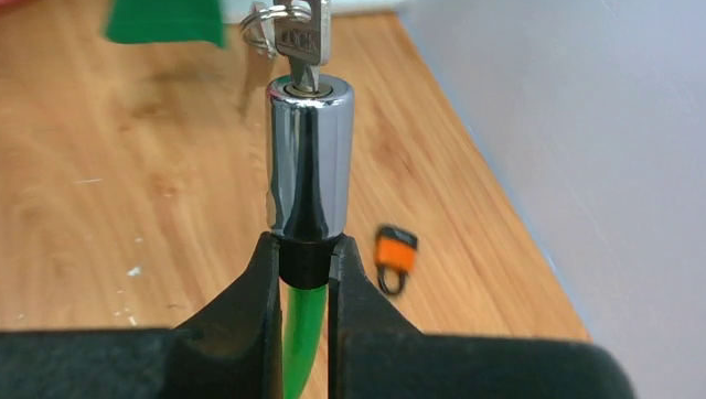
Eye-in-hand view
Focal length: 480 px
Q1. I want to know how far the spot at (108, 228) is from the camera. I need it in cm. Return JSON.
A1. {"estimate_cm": 40.1}

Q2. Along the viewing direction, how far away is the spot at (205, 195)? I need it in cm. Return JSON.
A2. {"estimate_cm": 45.7}

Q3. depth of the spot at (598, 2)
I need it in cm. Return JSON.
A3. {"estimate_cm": 51.7}

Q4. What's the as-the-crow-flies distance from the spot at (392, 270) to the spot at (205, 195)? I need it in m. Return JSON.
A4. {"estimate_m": 0.207}

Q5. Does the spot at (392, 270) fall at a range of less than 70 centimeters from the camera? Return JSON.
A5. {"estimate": true}

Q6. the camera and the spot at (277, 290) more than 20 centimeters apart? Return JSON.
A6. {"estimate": false}

